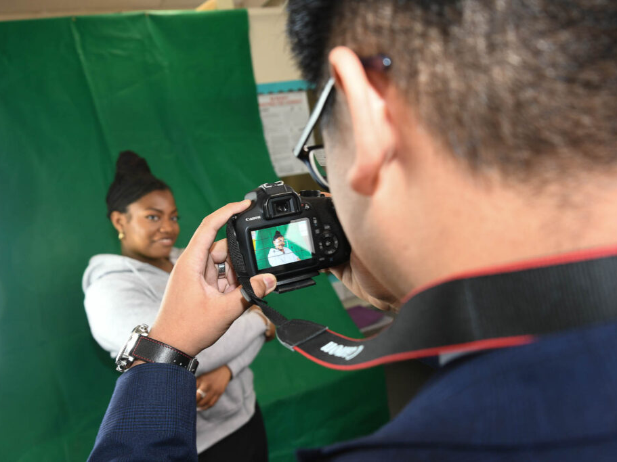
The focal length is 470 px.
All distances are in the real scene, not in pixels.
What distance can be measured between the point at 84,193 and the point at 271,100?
0.83 meters

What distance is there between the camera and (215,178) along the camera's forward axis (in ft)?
5.68

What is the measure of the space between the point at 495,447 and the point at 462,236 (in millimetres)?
133

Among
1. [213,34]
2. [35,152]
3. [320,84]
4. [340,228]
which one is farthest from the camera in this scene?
[213,34]

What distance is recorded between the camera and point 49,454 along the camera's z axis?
1263 mm

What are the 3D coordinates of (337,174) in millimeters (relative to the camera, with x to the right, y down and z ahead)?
(25, -49, 407)

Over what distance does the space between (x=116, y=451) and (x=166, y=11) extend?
1.59m

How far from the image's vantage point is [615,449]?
0.26m

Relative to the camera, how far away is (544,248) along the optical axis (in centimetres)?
31

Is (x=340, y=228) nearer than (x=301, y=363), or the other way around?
(x=340, y=228)

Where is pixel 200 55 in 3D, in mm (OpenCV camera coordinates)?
(-399, -651, 1750)

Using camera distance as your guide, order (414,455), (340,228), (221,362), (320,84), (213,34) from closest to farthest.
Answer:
(414,455)
(320,84)
(340,228)
(221,362)
(213,34)

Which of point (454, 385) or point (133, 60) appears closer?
point (454, 385)

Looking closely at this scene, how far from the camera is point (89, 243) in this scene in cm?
149

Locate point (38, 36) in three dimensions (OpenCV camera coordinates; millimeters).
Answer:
(-827, -597, 1445)

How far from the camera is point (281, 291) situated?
71cm

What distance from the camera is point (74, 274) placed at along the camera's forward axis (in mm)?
1452

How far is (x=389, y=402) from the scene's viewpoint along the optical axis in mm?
1727

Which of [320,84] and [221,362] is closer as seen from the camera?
[320,84]

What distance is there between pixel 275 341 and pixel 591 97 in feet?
4.74

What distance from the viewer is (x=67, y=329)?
1.40 meters

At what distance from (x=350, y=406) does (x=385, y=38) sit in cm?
153

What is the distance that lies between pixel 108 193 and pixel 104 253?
0.19m
